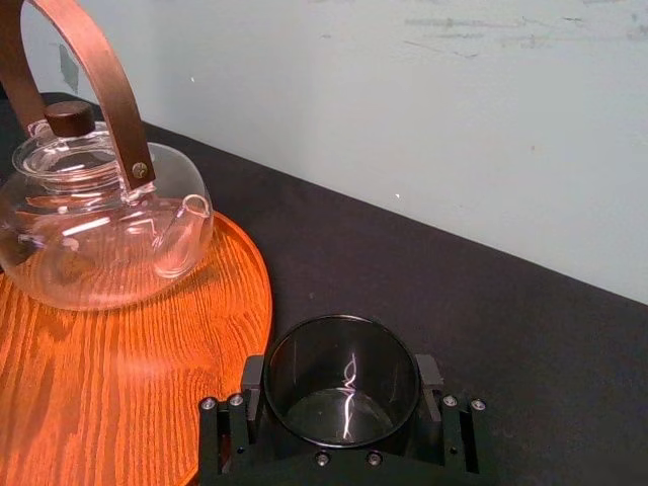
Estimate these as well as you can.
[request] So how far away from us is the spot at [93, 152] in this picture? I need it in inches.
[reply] 9.9 inches
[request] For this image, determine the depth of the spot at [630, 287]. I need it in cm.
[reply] 29.2 centimeters
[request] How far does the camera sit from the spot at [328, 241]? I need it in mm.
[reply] 348 millimeters
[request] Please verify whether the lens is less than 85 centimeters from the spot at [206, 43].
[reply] yes
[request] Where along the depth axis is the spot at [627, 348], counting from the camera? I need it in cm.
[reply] 25.4 centimeters
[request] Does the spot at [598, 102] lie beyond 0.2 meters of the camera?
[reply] yes
